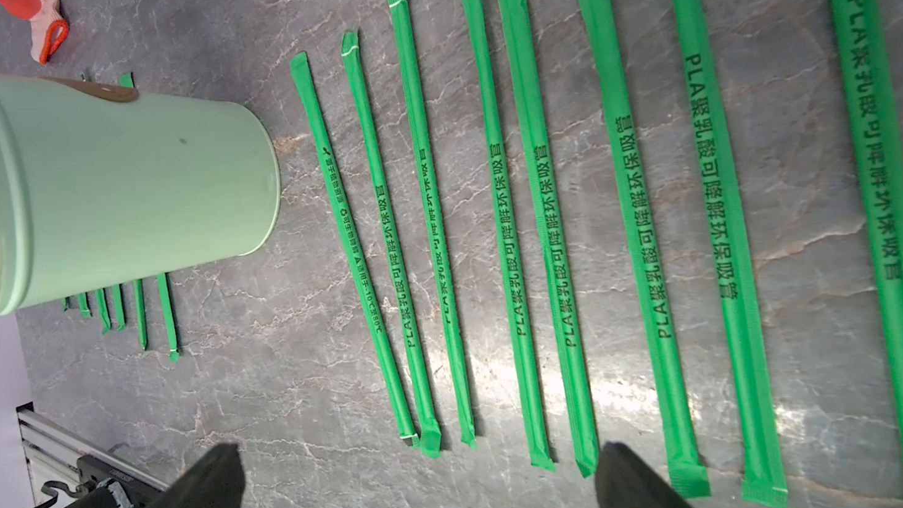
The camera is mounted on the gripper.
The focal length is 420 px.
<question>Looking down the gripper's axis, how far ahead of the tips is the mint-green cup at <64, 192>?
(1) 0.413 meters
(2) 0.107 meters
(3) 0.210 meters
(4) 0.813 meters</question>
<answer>(2) 0.107 meters</answer>
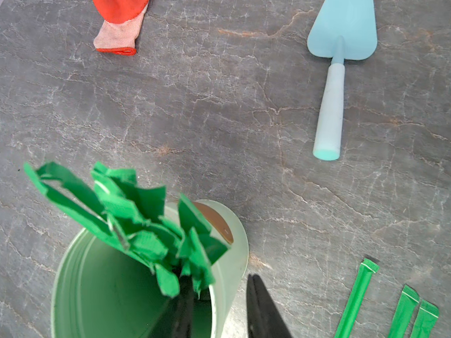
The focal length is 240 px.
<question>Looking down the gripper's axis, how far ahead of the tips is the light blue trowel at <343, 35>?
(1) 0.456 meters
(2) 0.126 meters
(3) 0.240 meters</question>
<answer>(3) 0.240 meters</answer>
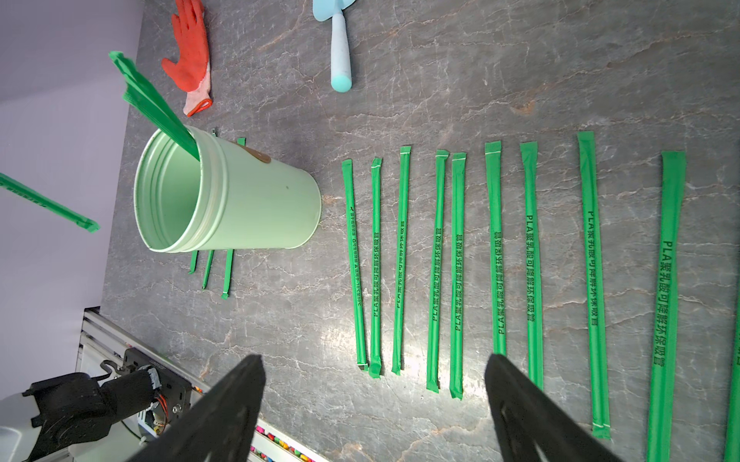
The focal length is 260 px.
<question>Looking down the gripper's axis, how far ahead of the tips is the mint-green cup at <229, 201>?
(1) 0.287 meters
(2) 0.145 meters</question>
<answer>(2) 0.145 meters</answer>
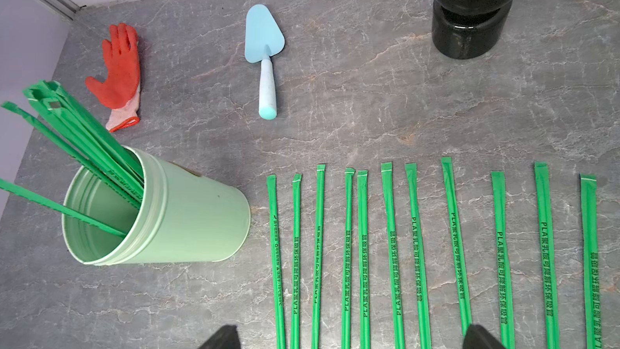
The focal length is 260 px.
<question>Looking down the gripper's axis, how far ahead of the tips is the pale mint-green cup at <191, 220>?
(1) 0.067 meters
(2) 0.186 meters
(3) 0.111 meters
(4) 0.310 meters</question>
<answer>(2) 0.186 meters</answer>
